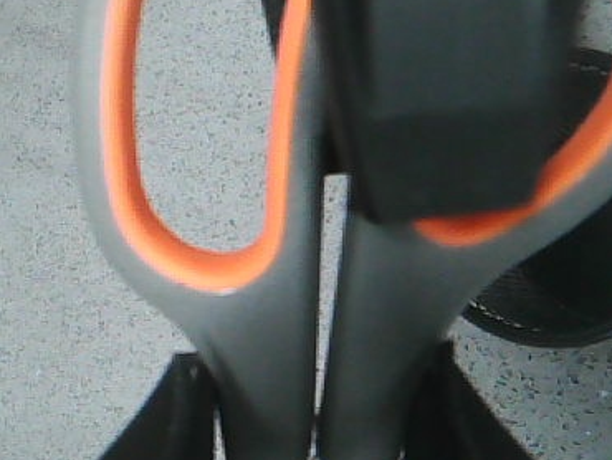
### Which one is more in the foreground, the spot at <42, 95> or the spot at <396, 149>?
A: the spot at <42, 95> B: the spot at <396, 149>
B: the spot at <396, 149>

### Estimate the distance from the camera to the spot at <535, 235>.
A: 154 millimetres B: 101 millimetres C: 235 millimetres
B: 101 millimetres

### How far does the spot at <427, 230> lie from the point of view of this shot?
A: 192 millimetres B: 98 millimetres C: 378 millimetres
B: 98 millimetres

### The spot at <156, 300> nearer to the lens than the spot at <255, 115>?
A: No B: Yes
B: Yes

